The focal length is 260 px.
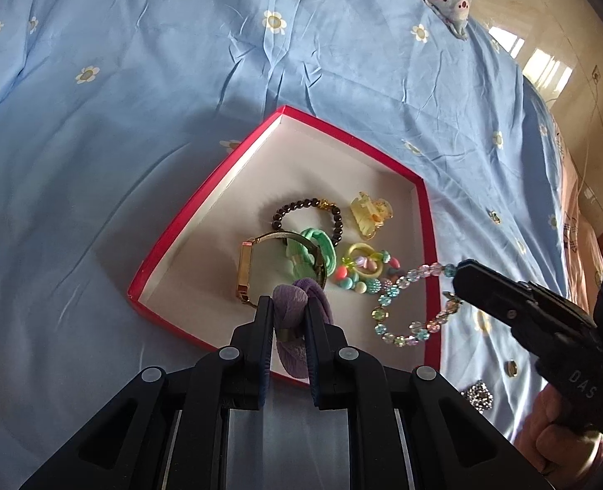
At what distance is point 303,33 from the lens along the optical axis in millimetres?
325

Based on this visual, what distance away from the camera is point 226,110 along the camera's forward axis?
0.31 meters

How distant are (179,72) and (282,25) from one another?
18.3cm

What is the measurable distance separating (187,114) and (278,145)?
131 mm

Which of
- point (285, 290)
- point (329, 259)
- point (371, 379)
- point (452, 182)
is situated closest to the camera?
point (371, 379)

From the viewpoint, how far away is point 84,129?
0.636 ft

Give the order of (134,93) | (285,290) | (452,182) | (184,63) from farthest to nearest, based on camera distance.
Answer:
1. (452,182)
2. (184,63)
3. (134,93)
4. (285,290)

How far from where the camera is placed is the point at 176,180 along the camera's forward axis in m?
0.19

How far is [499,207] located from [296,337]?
595mm

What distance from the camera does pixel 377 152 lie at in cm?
30.7

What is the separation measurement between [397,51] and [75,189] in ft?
1.85

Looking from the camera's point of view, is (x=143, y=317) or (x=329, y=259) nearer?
(x=143, y=317)

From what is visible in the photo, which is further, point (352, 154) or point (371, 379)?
point (352, 154)

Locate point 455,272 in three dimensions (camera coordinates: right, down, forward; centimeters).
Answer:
(8.3, 1.5, 11.9)

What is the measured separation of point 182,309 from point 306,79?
0.40 metres

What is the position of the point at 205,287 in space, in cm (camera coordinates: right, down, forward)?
(-6.2, 2.8, 15.6)

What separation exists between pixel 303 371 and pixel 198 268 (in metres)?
0.10

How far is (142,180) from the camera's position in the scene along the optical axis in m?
0.18

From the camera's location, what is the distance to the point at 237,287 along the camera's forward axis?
6.18 inches

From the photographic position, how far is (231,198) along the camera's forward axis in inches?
8.10

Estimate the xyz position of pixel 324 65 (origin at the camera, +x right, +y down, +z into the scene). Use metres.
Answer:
(0.044, -0.308, 0.363)

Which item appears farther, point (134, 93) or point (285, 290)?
point (134, 93)

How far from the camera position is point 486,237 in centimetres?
32.3
